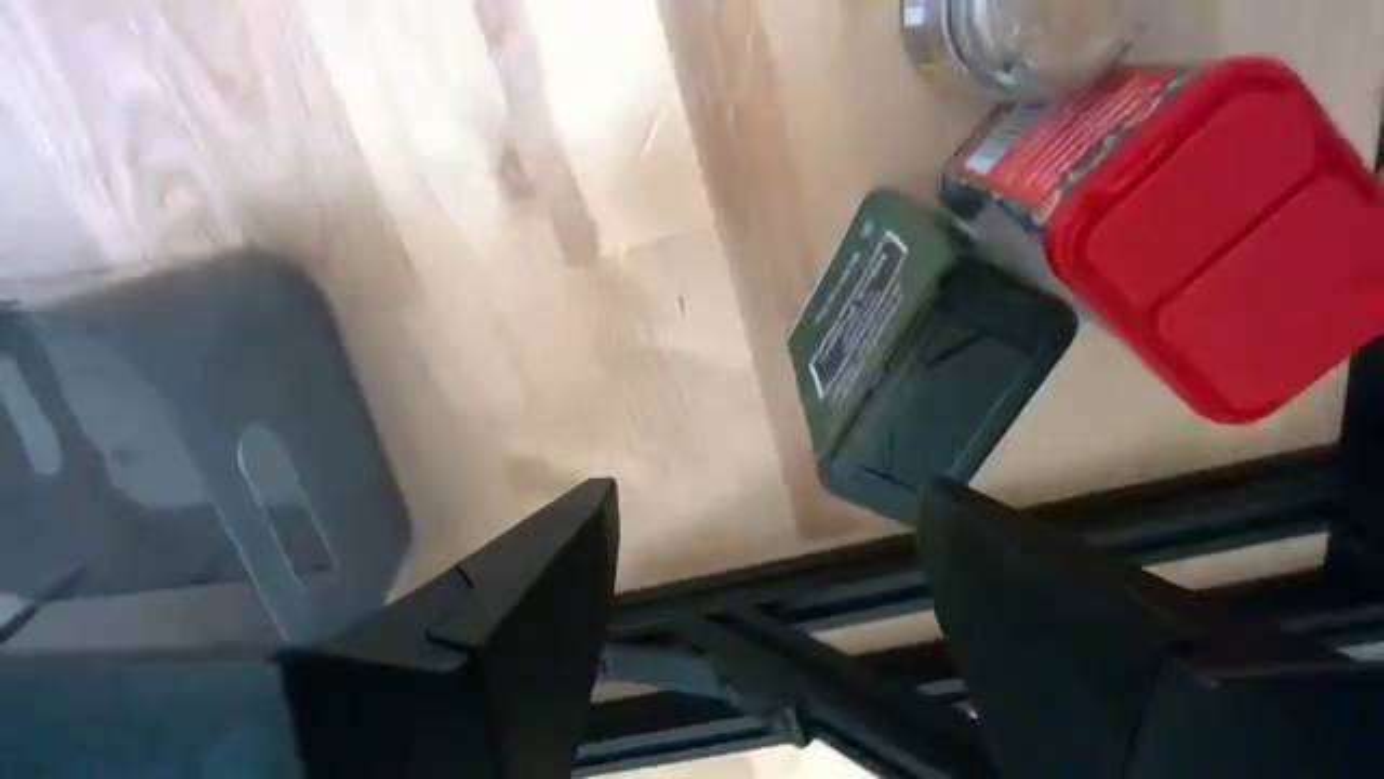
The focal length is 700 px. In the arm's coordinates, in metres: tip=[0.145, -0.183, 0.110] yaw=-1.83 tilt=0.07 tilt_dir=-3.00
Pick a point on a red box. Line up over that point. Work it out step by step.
Red box: pixel (1212, 239)
Spot straight below the gripper: (721, 303)
Gap right in the picture: about 0.083 m
Gap up in the picture: about 0.037 m
Picture right, in the arm's axes = (cos(yaw), sin(yaw)) = (cos(-1.83), sin(-1.83)) = (-0.256, -0.967)
Picture up, in the arm's axes = (-sin(yaw), cos(yaw)) = (0.967, -0.256)
Move = gap right * picture right + gap up * picture up = 0.083 * (-0.256, -0.967) + 0.037 * (0.967, -0.256) = (0.015, -0.090) m
New position = tip + move = (0.145, -0.183) + (0.015, -0.090) = (0.160, -0.273) m
Distance to move = sqrt(0.015^2 + (-0.090)^2) = 0.091 m
Lined up before the move (within 0.02 m)? 0.091 >= 0.02, so no
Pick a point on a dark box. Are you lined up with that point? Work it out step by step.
Dark box: pixel (920, 355)
Spot straight below the gripper: (721, 303)
Gap right in the picture: about 0.036 m
Gap up in the picture: about 0.012 m (measured in the arm's xy plane; from this camera angle, the point appears below the landing spot)
Picture right, in the arm's axes = (cos(yaw), sin(yaw)) = (cos(-1.83), sin(-1.83)) = (-0.256, -0.967)
Picture up, in the arm's axes = (-sin(yaw), cos(yaw)) = (0.967, -0.256)
Move = gap right * picture right + gap up * picture up = 0.036 * (-0.256, -0.967) + 0.012 * (0.967, -0.256) = (0.002, -0.038) m
New position = tip + move = (0.145, -0.183) + (0.002, -0.038) = (0.147, -0.221) m
Distance to move = sqrt(0.002^2 + (-0.038)^2) = 0.038 m
Lined up (within 0.02 m)? 0.038 >= 0.02, so no
